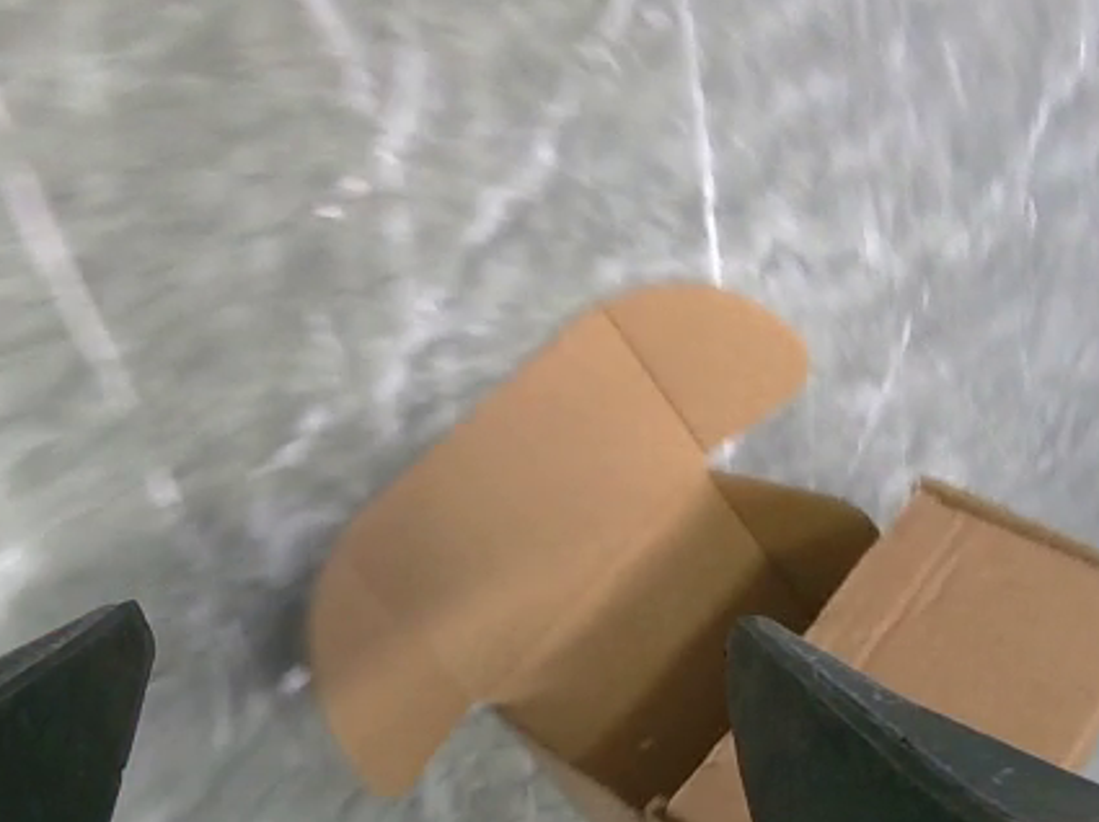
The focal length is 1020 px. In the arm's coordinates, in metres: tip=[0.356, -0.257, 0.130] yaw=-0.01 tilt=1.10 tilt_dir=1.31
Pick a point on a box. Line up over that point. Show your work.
Box: at (559, 569)
Where the gripper would land: (252, 648)
Gap right in the picture ≈ 0.086 m
Gap up in the picture ≈ 0.024 m
Picture right, in the arm's axes = (cos(yaw), sin(yaw)) = (cos(-0.01), sin(-0.01)) = (1.000, -0.010)
Picture up, in the arm's axes = (-sin(yaw), cos(yaw)) = (0.010, 1.000)
Move = gap right × picture right + gap up × picture up = 0.086 × (1.000, -0.010) + 0.024 × (0.010, 1.000) = (0.086, 0.023) m
Goal = tip + move = (0.356, -0.257) + (0.086, 0.023) = (0.442, -0.234) m
Length of the move = √(0.086² + 0.023²) = 0.089 m
Lined up before the move (within 0.02 m)? 0.089 ≥ 0.02, so no
